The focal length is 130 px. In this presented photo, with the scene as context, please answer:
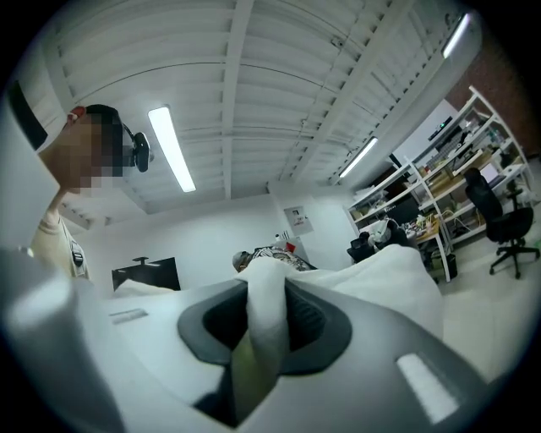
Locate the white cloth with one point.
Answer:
(264, 313)

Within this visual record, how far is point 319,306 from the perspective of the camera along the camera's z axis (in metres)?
0.066
